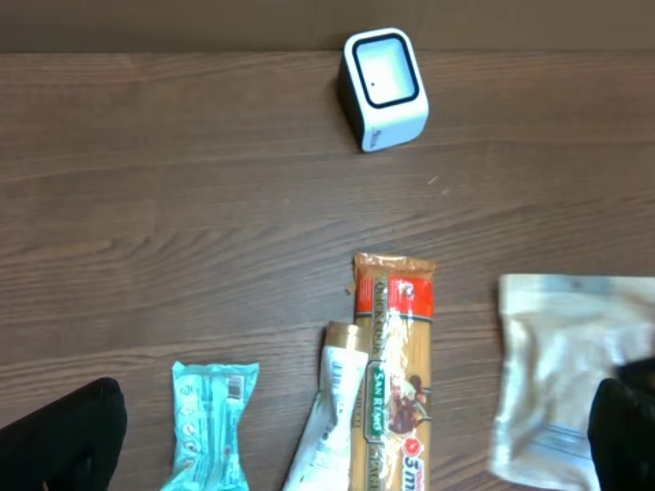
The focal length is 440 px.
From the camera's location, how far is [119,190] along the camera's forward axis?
20.65 inches

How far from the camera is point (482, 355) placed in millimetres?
515

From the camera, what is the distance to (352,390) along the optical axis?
43.5cm

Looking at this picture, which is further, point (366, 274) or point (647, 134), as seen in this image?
point (647, 134)

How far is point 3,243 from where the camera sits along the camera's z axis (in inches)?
19.28

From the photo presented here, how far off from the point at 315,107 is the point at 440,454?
1.482 feet

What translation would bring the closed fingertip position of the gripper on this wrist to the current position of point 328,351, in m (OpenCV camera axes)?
(-0.003, 0.073, 0.353)

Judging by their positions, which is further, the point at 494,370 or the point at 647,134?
the point at 647,134

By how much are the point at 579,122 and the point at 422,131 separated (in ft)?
0.83

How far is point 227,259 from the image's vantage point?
0.51 metres

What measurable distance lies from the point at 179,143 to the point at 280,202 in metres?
0.14

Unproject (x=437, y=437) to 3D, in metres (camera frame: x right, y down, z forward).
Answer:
(0.121, 0.211, 0.480)

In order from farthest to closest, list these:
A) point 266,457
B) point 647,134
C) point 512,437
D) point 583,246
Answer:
point 647,134 > point 583,246 > point 512,437 > point 266,457

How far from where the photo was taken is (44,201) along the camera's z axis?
20.07 inches

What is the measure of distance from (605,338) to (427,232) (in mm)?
251

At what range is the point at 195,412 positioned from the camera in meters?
0.44

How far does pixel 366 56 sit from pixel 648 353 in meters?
0.51

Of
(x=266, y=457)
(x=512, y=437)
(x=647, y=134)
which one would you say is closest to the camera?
(x=266, y=457)

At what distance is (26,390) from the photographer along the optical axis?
44.8 cm

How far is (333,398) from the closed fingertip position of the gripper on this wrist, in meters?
0.36

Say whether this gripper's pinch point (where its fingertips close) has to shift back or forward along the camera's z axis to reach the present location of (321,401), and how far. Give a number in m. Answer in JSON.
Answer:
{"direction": "forward", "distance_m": 0.362}

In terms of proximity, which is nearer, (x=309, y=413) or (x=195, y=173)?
(x=309, y=413)

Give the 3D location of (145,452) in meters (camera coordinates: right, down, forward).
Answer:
(-0.179, 0.204, 0.443)

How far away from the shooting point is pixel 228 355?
48.1 centimetres

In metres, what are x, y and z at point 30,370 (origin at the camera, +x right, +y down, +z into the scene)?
(-0.297, 0.125, 0.454)

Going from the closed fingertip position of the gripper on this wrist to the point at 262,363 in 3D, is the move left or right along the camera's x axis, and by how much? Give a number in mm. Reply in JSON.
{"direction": "left", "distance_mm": 73}

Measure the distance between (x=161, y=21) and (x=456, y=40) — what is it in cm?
40.5
